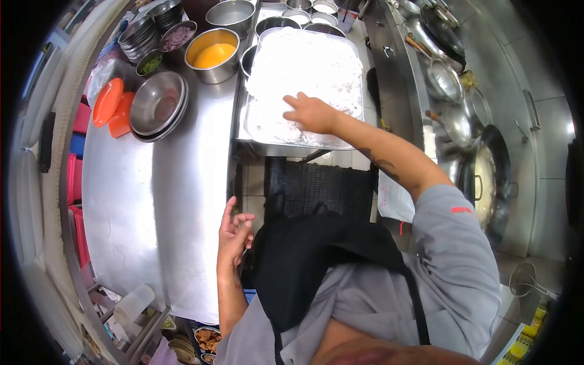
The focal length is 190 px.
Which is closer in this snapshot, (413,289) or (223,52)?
(413,289)

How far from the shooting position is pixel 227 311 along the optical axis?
339 millimetres

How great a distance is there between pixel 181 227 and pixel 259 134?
14.93 inches

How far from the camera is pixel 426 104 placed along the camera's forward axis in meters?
0.725

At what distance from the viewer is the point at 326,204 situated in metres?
1.398

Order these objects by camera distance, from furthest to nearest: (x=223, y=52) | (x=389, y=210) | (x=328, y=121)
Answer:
(x=389, y=210) → (x=223, y=52) → (x=328, y=121)

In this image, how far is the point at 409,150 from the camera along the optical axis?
292 millimetres

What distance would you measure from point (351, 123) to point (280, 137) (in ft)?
0.695

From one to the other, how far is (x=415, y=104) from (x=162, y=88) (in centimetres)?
109.8

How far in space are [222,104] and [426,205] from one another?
23.63 inches

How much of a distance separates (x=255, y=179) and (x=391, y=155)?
3.783 feet

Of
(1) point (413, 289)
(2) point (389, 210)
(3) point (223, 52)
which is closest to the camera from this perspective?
(1) point (413, 289)

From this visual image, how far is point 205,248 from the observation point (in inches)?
20.27

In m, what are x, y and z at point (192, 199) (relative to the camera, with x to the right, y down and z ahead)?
(-0.307, 0.042, 0.509)

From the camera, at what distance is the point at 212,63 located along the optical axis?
483 mm

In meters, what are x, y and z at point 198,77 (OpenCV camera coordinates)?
(-0.319, -0.364, 0.489)

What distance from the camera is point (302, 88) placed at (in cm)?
45.3

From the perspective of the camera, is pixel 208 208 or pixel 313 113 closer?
pixel 313 113

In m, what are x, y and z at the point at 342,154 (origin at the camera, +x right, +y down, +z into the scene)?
(0.394, -0.253, 1.480)

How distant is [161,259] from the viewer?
0.489 metres

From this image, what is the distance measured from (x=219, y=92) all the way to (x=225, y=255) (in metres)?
0.499

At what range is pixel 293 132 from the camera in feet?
1.621

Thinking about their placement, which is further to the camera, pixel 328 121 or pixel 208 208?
pixel 208 208
